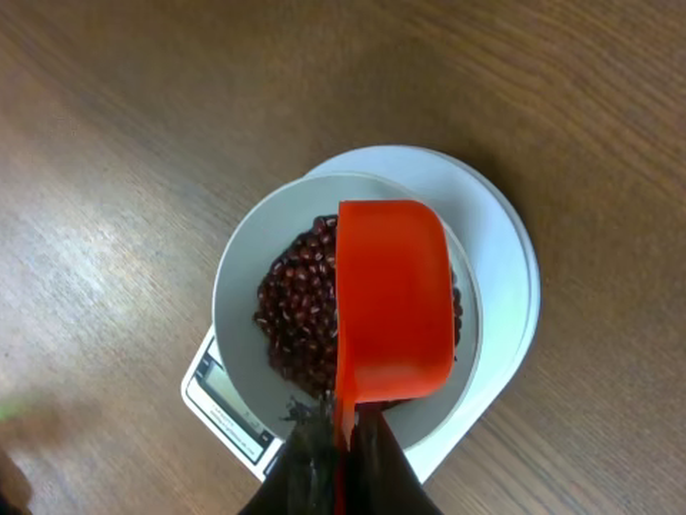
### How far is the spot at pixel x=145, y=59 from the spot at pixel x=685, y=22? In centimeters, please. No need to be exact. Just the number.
33

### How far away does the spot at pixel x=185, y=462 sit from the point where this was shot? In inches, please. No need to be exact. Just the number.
13

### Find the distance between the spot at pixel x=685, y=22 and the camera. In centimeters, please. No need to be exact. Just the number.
22

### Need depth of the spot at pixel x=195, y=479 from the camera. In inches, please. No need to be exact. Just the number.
13

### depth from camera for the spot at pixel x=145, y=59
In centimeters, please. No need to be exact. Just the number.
34

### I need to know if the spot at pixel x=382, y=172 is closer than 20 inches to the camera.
Yes

